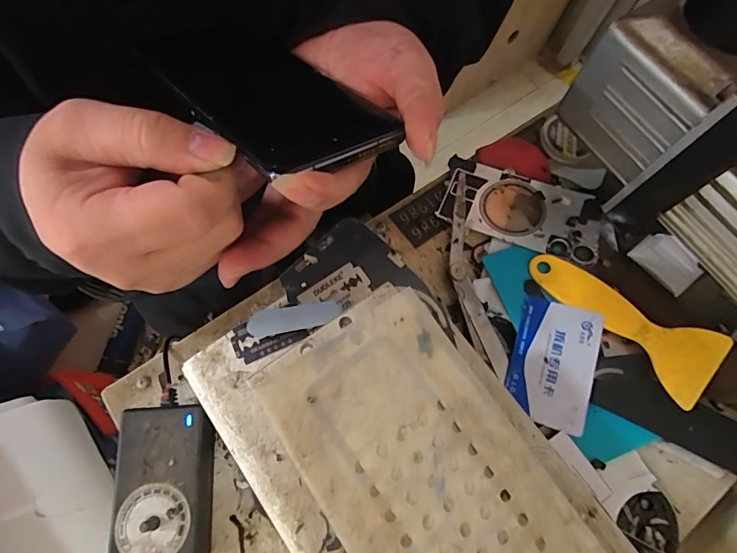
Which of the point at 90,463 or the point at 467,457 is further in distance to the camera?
the point at 90,463

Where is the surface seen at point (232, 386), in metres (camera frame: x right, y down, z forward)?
(-0.071, 0.057, 0.221)

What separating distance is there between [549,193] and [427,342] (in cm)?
22.9

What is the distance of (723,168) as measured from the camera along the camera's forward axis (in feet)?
0.83

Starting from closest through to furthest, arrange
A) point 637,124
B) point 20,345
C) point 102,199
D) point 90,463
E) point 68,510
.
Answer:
point 102,199 → point 637,124 → point 68,510 → point 90,463 → point 20,345

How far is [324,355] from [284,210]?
9.3 centimetres

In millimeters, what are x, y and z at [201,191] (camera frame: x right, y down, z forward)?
(-65, -33, 166)

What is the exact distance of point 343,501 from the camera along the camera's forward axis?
0.16 metres

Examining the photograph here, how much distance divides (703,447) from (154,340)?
1.29 meters

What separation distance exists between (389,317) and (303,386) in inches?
1.82

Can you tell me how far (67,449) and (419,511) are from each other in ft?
2.57

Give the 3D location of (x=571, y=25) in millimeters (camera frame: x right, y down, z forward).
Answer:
(669, -828, 1399)

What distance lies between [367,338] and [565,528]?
10.5 cm

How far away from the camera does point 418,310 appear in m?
0.19

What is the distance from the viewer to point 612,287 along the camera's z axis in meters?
0.31

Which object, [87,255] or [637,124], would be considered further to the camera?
[637,124]

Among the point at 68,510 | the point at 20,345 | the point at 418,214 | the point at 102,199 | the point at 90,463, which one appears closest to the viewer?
the point at 102,199

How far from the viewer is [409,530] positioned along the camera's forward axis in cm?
15.9

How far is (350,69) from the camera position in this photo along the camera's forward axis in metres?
0.22

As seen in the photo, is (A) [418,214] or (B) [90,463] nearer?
(A) [418,214]

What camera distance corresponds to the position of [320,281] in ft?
0.79

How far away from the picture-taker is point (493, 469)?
0.17 metres

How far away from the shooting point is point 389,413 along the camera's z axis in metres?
0.17
